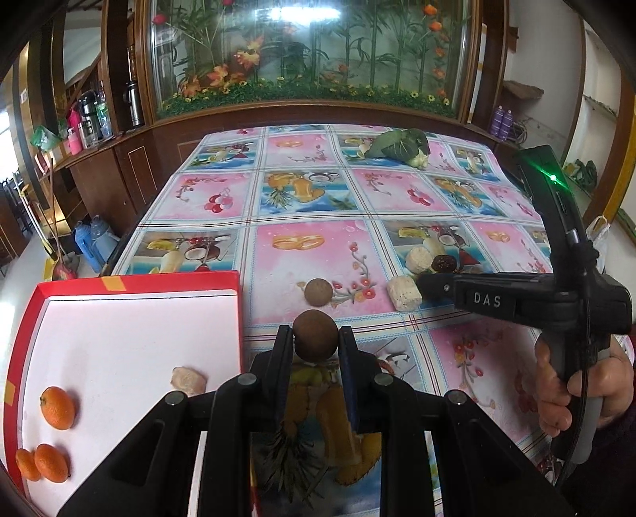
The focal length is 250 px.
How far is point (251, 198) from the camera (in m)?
0.313
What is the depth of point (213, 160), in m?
0.397
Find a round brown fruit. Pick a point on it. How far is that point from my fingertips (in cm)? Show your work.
Where the fingertips would meet: at (315, 333), depth ≈ 13.1 cm
Round brown fruit: at (314, 329), depth ≈ 11.2 cm
Forward = object depth − fingertip depth = 11.2 − 13.1 = -1.9 cm
Right of the fingertips ≈ 0.0 cm
Down from the fingertips ≈ -0.7 cm
Total distance = √(forward² + right² + down²) = √((-1.9)² + 0.0² + (-0.7)²) = 2.0 cm
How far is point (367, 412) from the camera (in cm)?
6.6
